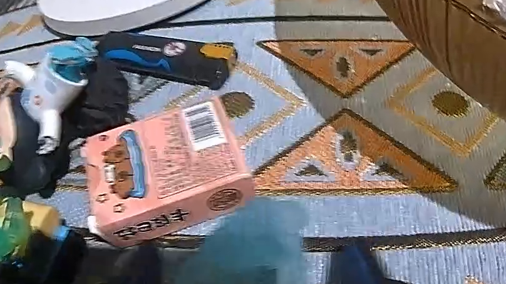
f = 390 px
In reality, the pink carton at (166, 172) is 5.5 centimeters wide.
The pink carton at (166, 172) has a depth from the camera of 12.9 centimeters.
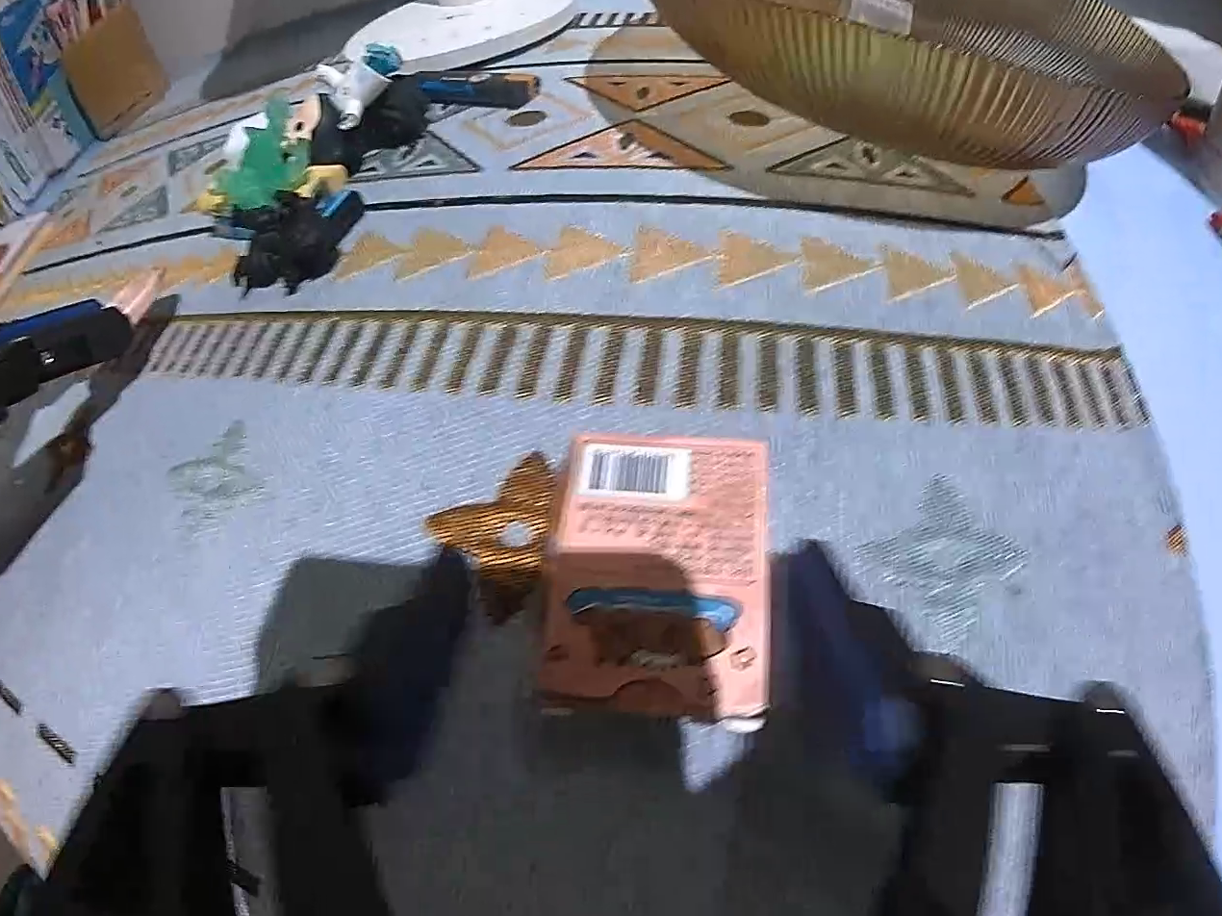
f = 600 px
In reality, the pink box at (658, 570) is 4.3 centimeters wide.
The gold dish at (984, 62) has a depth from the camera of 12.0 centimeters.
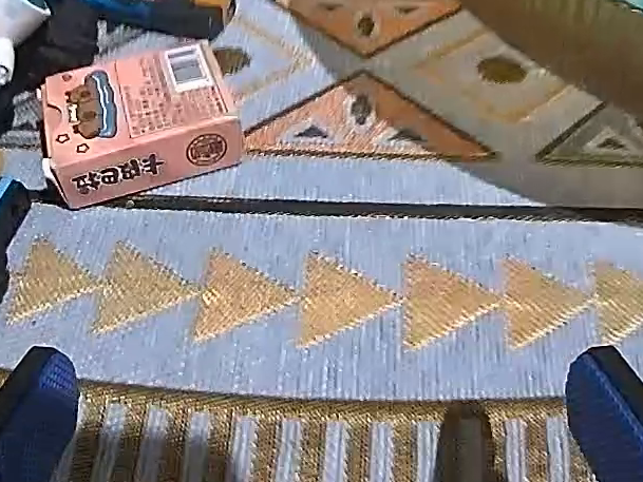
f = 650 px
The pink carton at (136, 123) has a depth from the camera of 18.1 centimeters.
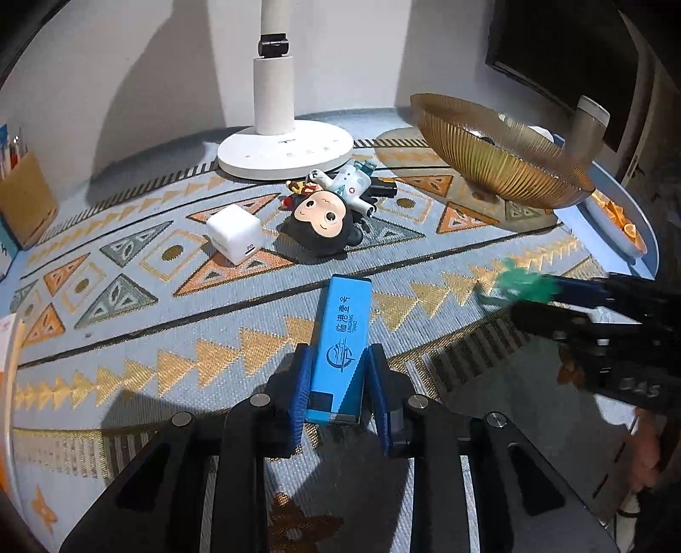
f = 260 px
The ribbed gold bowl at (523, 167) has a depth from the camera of 16.7 centimeters.
